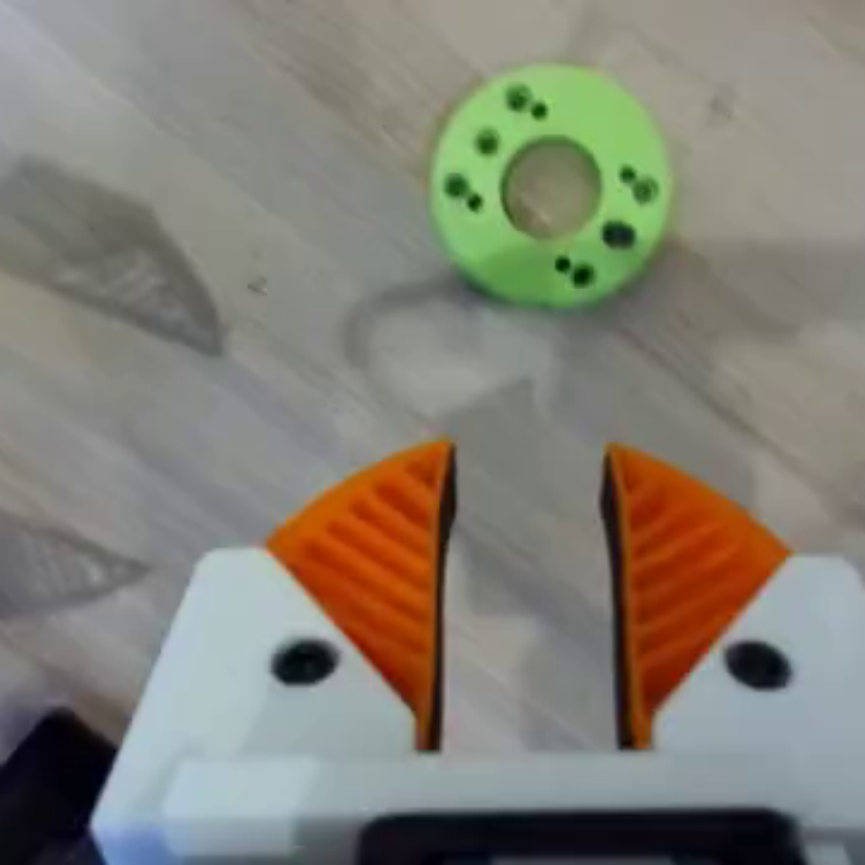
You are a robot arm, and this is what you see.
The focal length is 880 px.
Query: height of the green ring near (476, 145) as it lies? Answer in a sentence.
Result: It's 0.021 m tall.
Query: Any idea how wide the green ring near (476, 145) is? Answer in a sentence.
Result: I'd put it at 0.088 m.
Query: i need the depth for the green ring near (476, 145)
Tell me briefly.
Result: 0.323 m, roughly.
